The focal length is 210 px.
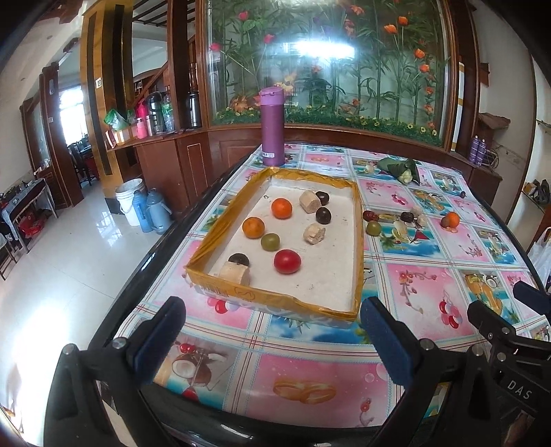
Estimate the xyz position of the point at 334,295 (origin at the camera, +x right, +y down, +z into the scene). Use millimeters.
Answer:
(72, 68, 230)

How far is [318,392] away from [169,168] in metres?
1.632

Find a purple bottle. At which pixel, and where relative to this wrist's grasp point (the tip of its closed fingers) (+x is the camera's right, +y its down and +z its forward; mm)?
(272, 127), offset (1, -321, 367)

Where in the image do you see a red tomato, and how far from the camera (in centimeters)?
(287, 261), 24.8 centimeters

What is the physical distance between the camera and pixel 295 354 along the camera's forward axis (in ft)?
0.576

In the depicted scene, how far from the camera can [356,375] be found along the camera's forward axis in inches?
5.94

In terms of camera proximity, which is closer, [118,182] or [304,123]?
[304,123]

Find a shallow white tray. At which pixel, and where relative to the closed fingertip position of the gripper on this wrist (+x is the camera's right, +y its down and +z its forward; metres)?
[330, 275], offset (0.073, 0.013, 0.124)

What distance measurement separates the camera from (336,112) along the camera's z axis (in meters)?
1.196

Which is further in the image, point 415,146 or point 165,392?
point 415,146

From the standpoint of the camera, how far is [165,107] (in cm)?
130.4

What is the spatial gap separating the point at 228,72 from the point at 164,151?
0.737m

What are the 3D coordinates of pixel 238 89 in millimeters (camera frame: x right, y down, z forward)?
(-237, -1024, 1199)

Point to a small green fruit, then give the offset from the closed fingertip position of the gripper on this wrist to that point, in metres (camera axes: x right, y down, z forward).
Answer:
(269, 241), offset (-0.003, -0.029, 0.154)

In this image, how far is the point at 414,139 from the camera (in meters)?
1.130

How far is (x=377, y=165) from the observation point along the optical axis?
0.544 meters

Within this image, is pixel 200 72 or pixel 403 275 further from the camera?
pixel 200 72

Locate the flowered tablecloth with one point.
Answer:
[310, 371]

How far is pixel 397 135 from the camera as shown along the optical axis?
3.783 feet

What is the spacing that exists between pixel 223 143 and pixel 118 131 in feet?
3.245

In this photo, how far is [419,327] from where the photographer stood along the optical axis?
0.183m

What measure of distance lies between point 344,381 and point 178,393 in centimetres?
14.9
